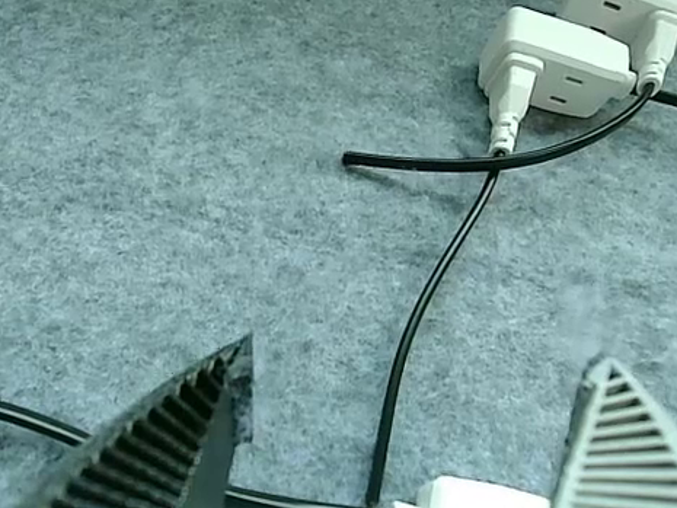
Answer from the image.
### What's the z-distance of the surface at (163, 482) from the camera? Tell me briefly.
The camera is 9.1 cm from the surface at (163, 482).

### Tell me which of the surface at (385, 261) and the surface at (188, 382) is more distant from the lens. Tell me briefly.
That would be the surface at (385, 261).

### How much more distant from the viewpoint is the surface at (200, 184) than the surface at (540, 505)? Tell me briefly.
Approximately 5.0 cm.

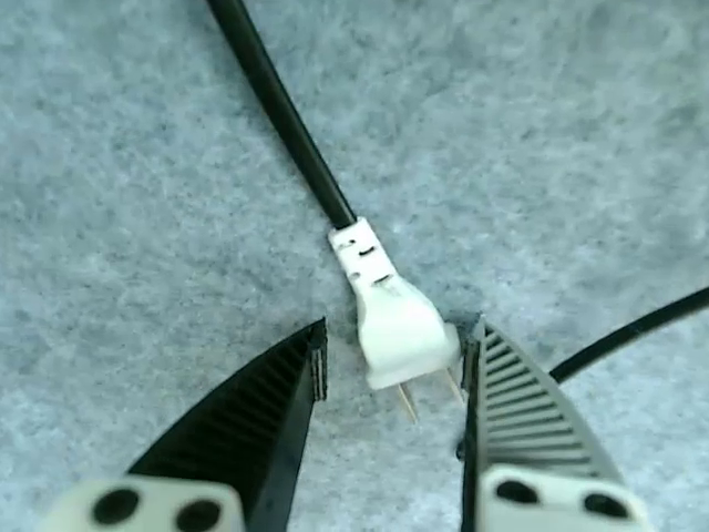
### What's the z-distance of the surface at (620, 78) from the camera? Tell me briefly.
The camera is 9.3 cm from the surface at (620, 78).

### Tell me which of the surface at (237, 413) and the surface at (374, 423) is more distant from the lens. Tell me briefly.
That would be the surface at (374, 423).

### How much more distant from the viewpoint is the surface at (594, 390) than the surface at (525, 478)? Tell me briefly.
Approximately 5.5 cm.

